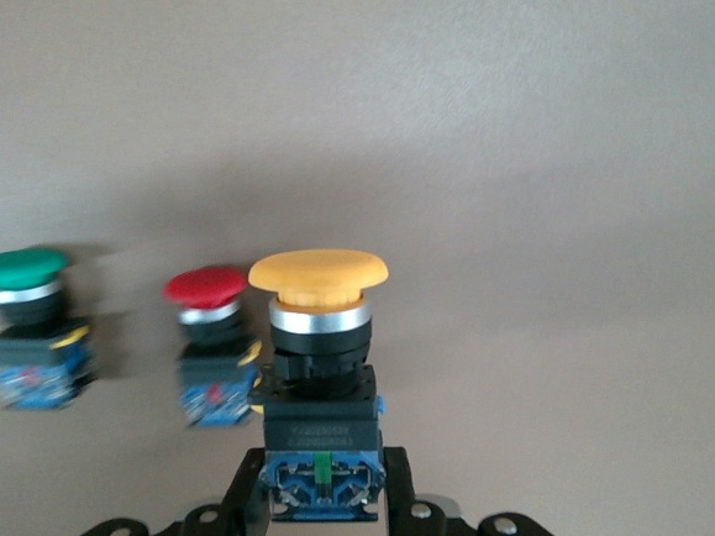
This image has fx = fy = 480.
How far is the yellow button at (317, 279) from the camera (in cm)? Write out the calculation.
Physical span ≈ 4.2 cm
Endpoints: (248, 279), (385, 279)
Span in the image = 385 - 248 = 137 px
Depth = focal length * physical span / span in the image = 480 * 4.2 / 137 = 14.7 cm
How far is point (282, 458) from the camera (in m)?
0.14
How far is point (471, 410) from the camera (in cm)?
27.7
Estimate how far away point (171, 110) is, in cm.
22.5
